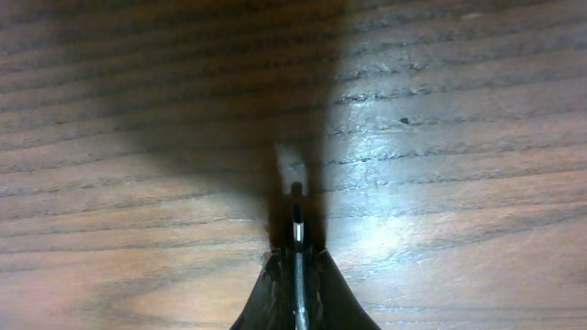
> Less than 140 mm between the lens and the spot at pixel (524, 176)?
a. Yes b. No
a.
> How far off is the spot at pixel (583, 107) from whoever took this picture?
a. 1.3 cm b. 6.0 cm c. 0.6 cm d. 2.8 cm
b.
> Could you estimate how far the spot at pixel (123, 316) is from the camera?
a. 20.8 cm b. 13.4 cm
b.
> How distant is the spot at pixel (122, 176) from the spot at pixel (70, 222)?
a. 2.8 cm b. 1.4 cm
a.
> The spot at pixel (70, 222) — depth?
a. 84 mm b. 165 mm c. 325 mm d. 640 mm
a.
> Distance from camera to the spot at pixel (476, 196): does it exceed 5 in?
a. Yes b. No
b.
